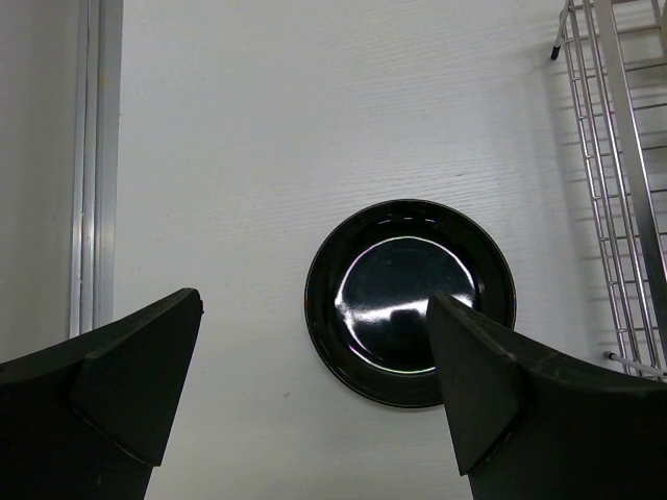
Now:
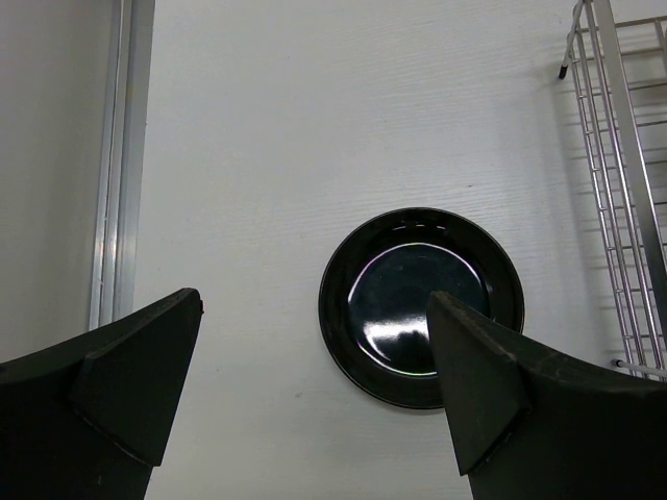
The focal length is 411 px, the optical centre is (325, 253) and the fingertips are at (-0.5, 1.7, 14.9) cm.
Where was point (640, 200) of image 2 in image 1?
[638, 192]
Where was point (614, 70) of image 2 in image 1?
[610, 51]
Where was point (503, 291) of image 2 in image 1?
[495, 285]
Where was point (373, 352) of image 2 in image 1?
[362, 351]
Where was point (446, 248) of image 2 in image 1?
[435, 241]
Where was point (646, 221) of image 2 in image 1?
[642, 210]
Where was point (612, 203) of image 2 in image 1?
[606, 191]
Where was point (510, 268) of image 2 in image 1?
[501, 261]
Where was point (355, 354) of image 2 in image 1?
[343, 353]
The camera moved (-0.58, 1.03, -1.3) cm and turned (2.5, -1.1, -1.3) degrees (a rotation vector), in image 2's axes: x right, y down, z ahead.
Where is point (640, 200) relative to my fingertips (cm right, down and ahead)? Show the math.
Same point in image 1: (638, 192)
Lens distortion: small
Without the rotation = (638, 192) rotated by (-2.5, 1.1, 1.3) degrees = (650, 217)
Disparity in y = 217 - 200 = 17 px
Pixels from centre = 217 - 253 = -36 px
Depth = (focal length * move down - pixels from centre * move ahead) / disparity = (411 * 1.03 - (-36) * (-1.3)) / 17 = (423.33 - 46.8) / 17 = 376.53 / 17 = 22.1 cm
Right of the camera ≈ 17.2 cm
Down from the camera ≈ -2.9 cm
From the fingertips = (right, down, depth) - fingertips = (17.2, -2.9, 22.1) - (-0.5, 1.7, 14.9) = (17.7, -4.6, 7.2) cm
Between the fingers? no
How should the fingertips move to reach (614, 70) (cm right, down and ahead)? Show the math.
Same point in image 1: (610, 51)
Lens distortion: small
Without the rotation = (610, 51) rotated by (-2.5, 1.1, 1.3) degrees = (620, 77)
Disparity in y = 77 - 70 = 7 px, too small to triangulate
Estimated depth ≈ 22.6 cm
Right of the camera ≈ 16.1 cm
Down from the camera ≈ -10.3 cm
From the fingertips = (right, down, depth) - fingertips = (16.1, -10.3, 22.6) - (-0.5, 1.7, 14.9) = (16.6, -12.0, 7.7) cm
Between the fingers? no
